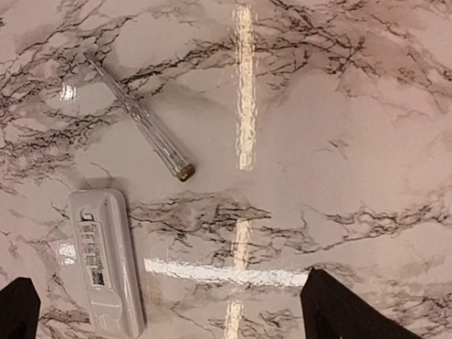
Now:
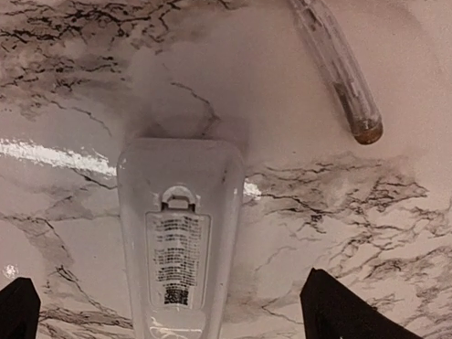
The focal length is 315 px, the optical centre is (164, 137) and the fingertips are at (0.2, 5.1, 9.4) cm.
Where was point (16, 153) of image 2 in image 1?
[32, 203]
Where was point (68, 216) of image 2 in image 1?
[56, 238]
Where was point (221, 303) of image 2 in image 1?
[129, 290]
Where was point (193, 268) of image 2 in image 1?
[100, 255]
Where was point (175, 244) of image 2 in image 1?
[90, 240]
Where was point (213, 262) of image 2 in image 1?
[111, 254]
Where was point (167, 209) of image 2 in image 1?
[83, 220]
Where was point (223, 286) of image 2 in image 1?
[126, 276]
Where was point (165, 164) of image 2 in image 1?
[82, 198]
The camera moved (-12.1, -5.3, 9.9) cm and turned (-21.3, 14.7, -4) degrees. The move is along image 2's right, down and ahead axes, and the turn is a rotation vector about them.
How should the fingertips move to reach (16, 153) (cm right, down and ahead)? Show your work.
In image 1: (32, 203)
Lens distortion: too large to triangulate
Depth by eye ≈ 13.7 cm
Right of the camera ≈ -6.9 cm
Down from the camera ≈ 0.7 cm
From the fingertips = (right, down, depth) - fingertips = (-6.9, 0.7, 13.7) - (0.2, 5.1, 9.4) = (-7.1, -4.4, 4.3) cm
Between the fingers? no
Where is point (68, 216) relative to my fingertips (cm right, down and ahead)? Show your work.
In image 1: (56, 238)
Lens distortion: too large to triangulate
Depth by eye ≈ 14.7 cm
Right of the camera ≈ -4.7 cm
Down from the camera ≈ 3.9 cm
From the fingertips = (right, down, depth) - fingertips = (-4.7, 3.9, 14.7) - (0.2, 5.1, 9.4) = (-4.9, -1.2, 5.3) cm
Between the fingers? no
